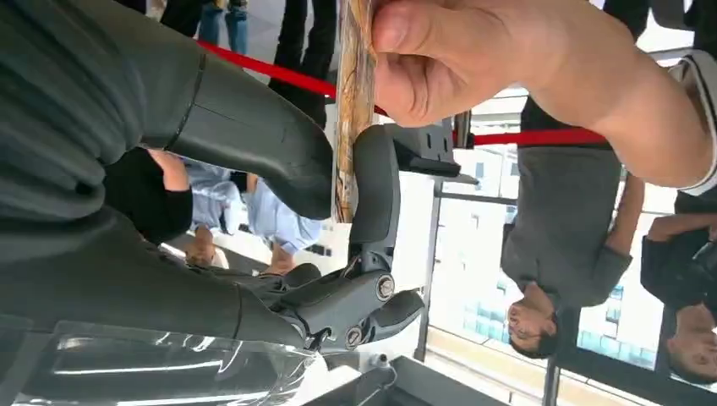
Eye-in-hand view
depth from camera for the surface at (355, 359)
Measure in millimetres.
Around 3237mm.
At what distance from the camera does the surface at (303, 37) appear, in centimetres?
189.8cm or so.
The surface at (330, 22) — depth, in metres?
1.796m or so.
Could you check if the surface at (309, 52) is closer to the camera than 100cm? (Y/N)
N
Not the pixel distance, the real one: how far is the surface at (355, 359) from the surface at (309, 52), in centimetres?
Approximately 256.7cm.
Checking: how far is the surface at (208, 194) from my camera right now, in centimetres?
216.5cm from the camera.
